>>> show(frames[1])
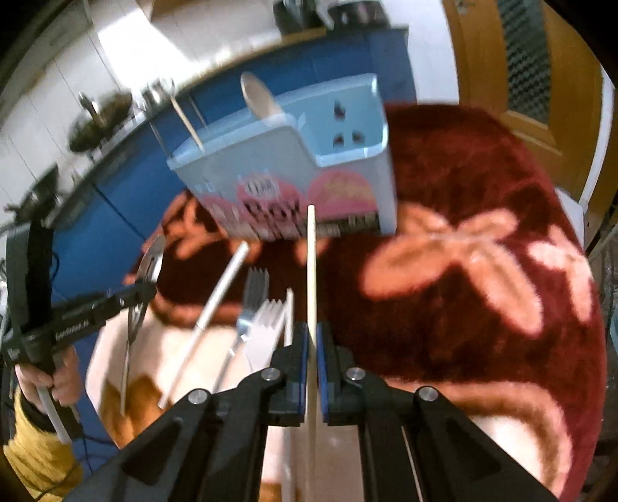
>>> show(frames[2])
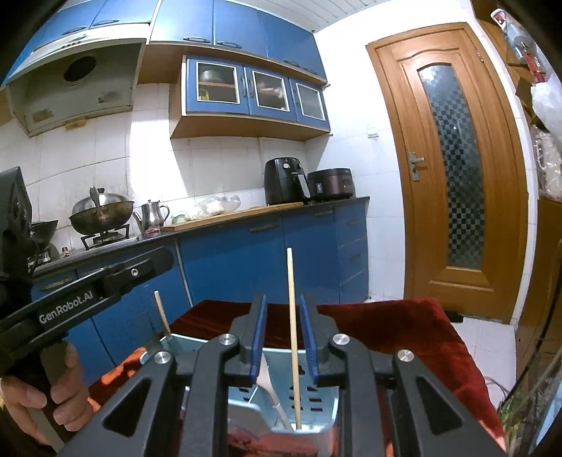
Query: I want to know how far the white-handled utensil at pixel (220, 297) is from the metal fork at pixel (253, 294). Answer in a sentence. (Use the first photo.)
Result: The segment joining the white-handled utensil at pixel (220, 297) and the metal fork at pixel (253, 294) has a length of 0.037 m.
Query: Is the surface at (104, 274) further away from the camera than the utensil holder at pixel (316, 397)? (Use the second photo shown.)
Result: no
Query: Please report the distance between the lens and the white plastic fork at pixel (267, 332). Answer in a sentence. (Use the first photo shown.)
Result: From the look of it, the white plastic fork at pixel (267, 332) is 0.162 m from the camera.
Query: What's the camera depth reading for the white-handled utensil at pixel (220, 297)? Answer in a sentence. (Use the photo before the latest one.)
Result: Along the camera's viewing axis, the white-handled utensil at pixel (220, 297) is 0.205 m out.
